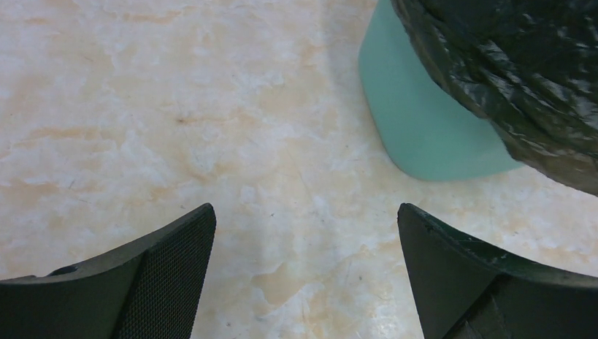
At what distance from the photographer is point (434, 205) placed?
0.301 meters

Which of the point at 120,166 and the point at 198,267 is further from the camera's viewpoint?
the point at 120,166

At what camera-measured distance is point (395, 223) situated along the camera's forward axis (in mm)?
287

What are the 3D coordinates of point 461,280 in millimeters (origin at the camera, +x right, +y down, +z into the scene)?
(46, 32, 88)

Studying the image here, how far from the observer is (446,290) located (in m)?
0.097

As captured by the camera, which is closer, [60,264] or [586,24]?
[586,24]

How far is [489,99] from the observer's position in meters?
0.158

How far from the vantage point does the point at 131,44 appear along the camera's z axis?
320 millimetres

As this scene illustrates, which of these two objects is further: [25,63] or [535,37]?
[25,63]

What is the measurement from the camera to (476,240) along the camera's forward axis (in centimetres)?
9.8

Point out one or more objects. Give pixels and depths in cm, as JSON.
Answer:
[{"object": "bin", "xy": [423, 120], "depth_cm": 24.3}]

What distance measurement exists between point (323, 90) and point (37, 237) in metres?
0.276

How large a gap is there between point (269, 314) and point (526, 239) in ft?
0.842

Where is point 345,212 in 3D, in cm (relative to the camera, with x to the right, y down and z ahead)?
(4.2, 3.9, 28.4)

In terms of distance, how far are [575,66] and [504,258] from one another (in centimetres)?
9.7

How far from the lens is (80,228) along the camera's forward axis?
0.245 m

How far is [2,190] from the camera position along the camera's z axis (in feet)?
0.811

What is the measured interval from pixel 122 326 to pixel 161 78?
0.919 ft
